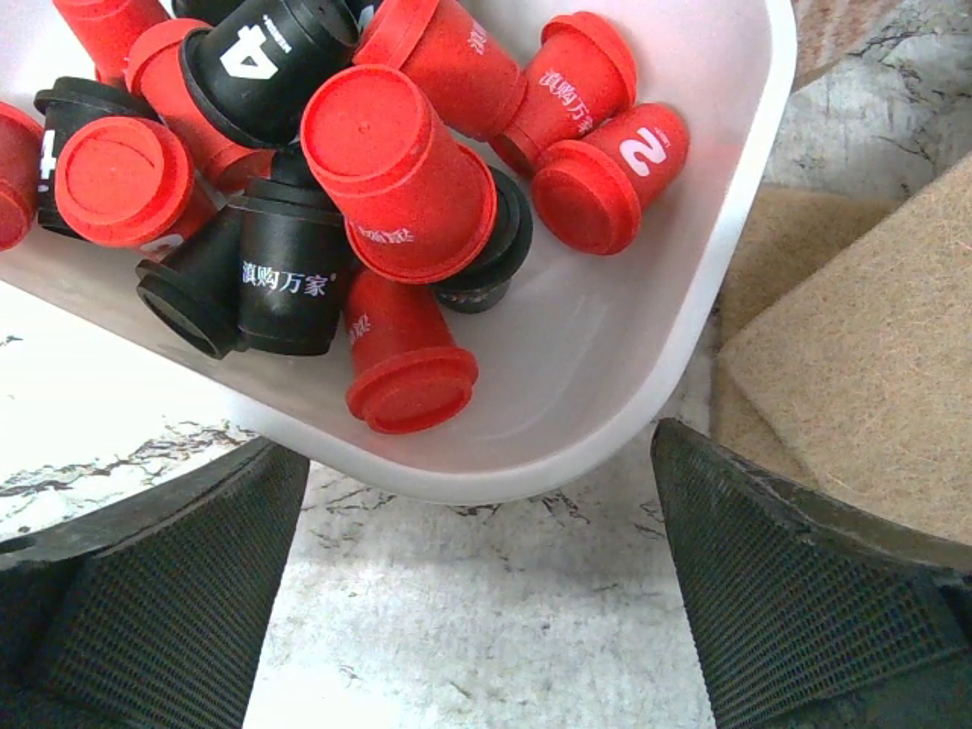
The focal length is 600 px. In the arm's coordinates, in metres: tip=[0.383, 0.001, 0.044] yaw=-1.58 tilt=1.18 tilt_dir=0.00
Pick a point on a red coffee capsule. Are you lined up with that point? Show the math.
Red coffee capsule: pixel (416, 378)
Going straight down, the gripper lands at: (472, 455)
Gap right in the image: about -0.012 m
Gap up in the image: about 0.015 m
Image right, in the arm's axes = (cos(yaw), sin(yaw)) = (cos(-1.58), sin(-1.58)) = (-0.009, -1.000)
Image up, in the arm's axes = (-sin(yaw), cos(yaw)) = (1.000, -0.009)
Move = gap right * image right + gap up * image up = -0.012 * (-0.009, -1.000) + 0.015 * (1.000, -0.009) = (0.015, 0.012) m
New position = tip + move = (0.383, 0.001) + (0.015, 0.012) = (0.398, 0.013) m
Distance to move = sqrt(0.015^2 + 0.012^2) = 0.019 m
Lined up (within 0.02 m)? 0.019 < 0.02, so yes
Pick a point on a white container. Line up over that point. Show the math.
White container: pixel (585, 348)
Going straight down, the gripper lands at: (472, 455)
Gap right in the image: about 0.035 m
Gap up in the image: about 0.032 m
Image right, in the arm's axes = (cos(yaw), sin(yaw)) = (cos(-1.58), sin(-1.58)) = (-0.009, -1.000)
Image up, in the arm's axes = (-sin(yaw), cos(yaw)) = (1.000, -0.009)
Move = gap right * image right + gap up * image up = 0.035 * (-0.009, -1.000) + 0.032 * (1.000, -0.009) = (0.032, -0.035) m
New position = tip + move = (0.383, 0.001) + (0.032, -0.035) = (0.415, -0.034) m
Distance to move = sqrt(0.032^2 + (-0.035)^2) = 0.047 m
Lined up already (within 0.02 m)? 0.047 >= 0.02, so no
